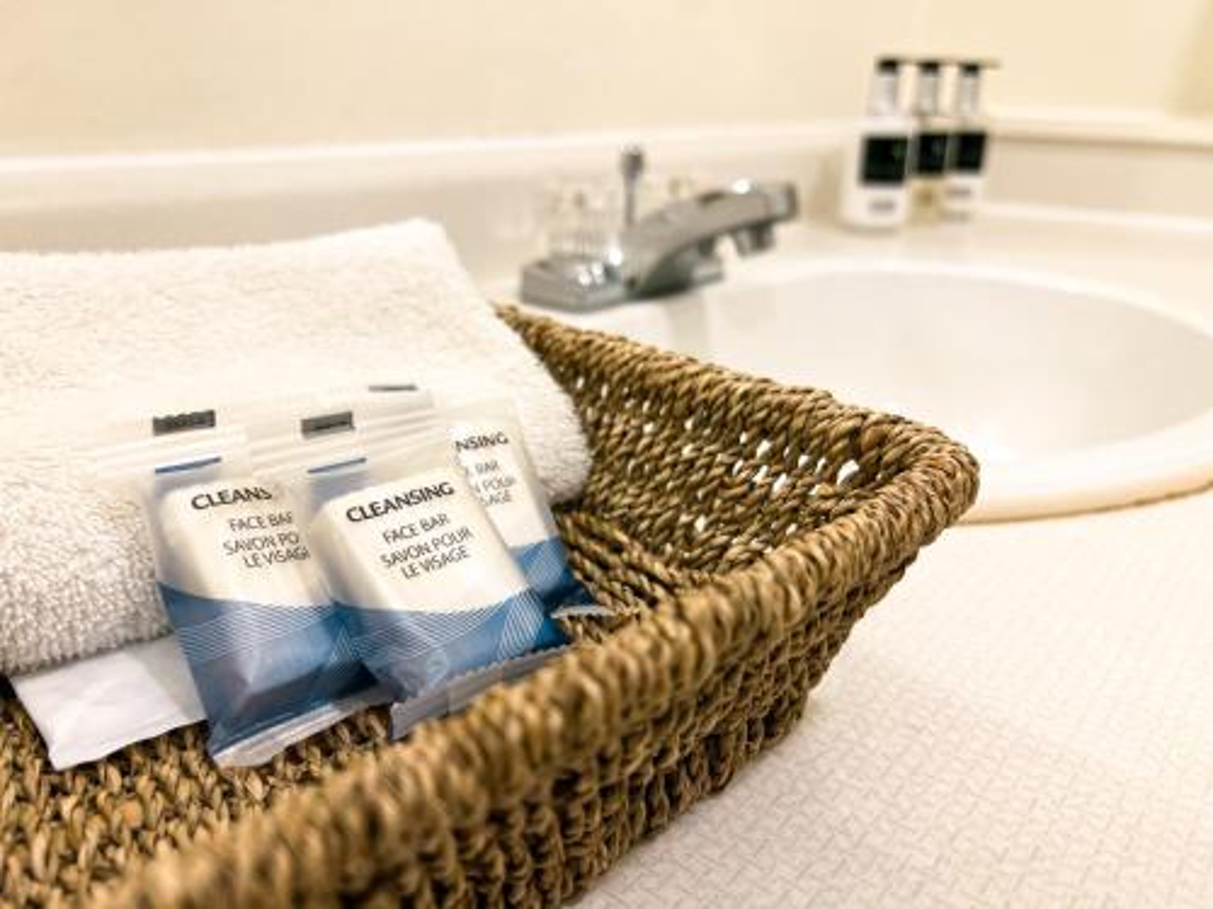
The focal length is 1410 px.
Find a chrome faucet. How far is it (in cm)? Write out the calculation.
Position in the image: (663, 248)
Edges: (525, 299), (794, 199)
Size in pixels = √((794 - 525)² + (299 - 199)²) = 287 px
Real size ≈ 16.1 cm
Depth = focal length · real size / size in pixels = 1410 · 16.1 / 287 = 79.1 cm
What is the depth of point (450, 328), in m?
0.619
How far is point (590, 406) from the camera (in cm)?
62.1
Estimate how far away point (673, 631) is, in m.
0.425
